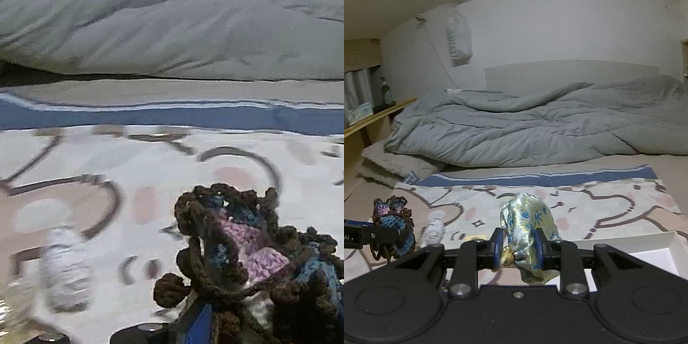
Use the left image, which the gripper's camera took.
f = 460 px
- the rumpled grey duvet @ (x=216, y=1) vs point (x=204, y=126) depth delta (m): 0.139
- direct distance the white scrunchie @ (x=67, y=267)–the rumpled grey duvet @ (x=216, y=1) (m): 0.528
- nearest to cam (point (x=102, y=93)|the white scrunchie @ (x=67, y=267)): white scrunchie @ (x=67, y=267)
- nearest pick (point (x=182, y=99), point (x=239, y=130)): point (x=239, y=130)
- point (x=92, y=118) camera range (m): 0.598
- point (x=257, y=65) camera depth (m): 0.729
